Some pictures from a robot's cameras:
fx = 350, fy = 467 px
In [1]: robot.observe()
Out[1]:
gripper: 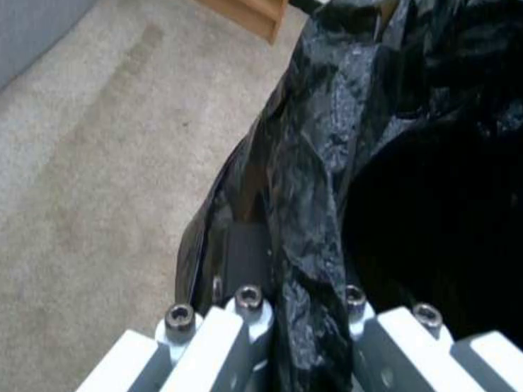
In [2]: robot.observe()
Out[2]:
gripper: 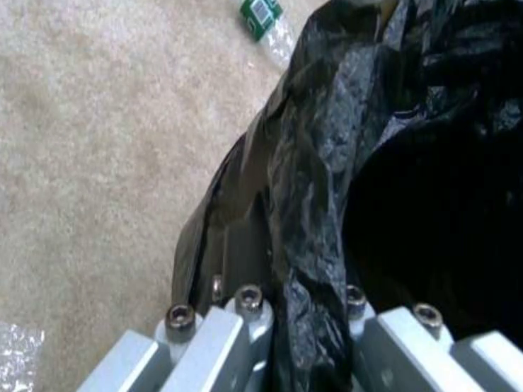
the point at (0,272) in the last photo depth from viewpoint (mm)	284
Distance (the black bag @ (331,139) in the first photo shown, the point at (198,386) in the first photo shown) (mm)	61
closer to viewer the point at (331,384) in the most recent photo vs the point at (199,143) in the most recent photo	point at (331,384) in the most recent photo
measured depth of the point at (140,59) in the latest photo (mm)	465
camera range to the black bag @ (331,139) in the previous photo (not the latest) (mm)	99
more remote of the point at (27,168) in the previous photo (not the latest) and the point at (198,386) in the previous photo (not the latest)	point at (27,168) in the previous photo (not the latest)
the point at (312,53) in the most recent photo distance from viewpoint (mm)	116
